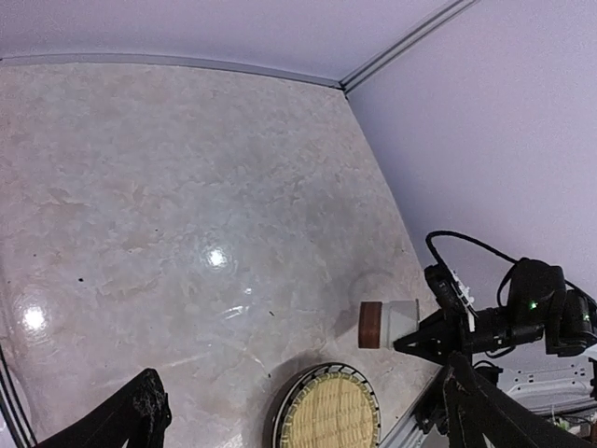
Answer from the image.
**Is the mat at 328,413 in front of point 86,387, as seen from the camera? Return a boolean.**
False

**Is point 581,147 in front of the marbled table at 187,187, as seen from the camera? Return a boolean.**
False

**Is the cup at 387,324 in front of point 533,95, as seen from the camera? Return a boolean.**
True

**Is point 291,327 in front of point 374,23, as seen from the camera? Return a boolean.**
True

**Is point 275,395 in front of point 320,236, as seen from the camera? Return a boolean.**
True

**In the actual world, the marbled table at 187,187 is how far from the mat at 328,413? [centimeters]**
35.1

